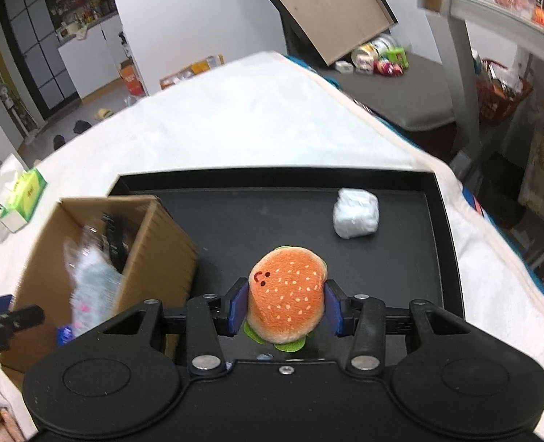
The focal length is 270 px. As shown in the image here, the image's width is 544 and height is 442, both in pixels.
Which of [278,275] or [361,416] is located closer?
[361,416]

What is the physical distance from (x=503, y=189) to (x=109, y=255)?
773 millimetres

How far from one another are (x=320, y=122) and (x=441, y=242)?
261 millimetres

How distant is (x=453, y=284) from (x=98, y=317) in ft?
1.00

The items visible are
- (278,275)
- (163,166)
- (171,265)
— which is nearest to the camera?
(278,275)

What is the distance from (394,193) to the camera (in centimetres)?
28.9

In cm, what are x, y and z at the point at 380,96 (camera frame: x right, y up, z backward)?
(22.4, 26.1, -49.1)

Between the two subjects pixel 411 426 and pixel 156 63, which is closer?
pixel 411 426

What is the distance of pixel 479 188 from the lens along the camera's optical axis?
1.676 feet

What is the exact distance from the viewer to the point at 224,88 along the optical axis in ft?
1.77

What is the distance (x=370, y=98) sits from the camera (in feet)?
1.59

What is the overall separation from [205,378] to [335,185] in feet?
0.90

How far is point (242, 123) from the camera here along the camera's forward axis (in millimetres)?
439

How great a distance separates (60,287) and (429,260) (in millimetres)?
398

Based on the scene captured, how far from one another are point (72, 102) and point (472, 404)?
11.413 feet

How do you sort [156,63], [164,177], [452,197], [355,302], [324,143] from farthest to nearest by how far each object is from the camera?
[156,63], [324,143], [164,177], [452,197], [355,302]

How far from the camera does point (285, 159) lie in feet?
1.19

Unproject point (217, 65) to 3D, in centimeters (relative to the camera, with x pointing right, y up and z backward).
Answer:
(-32.3, 88.1, -133.8)

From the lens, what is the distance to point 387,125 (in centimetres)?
37.6

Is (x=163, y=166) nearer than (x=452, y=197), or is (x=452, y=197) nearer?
(x=452, y=197)

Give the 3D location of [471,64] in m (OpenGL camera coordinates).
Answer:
(0.299, 0.238, -0.272)

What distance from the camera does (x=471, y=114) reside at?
0.38 metres

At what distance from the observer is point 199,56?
132.2cm
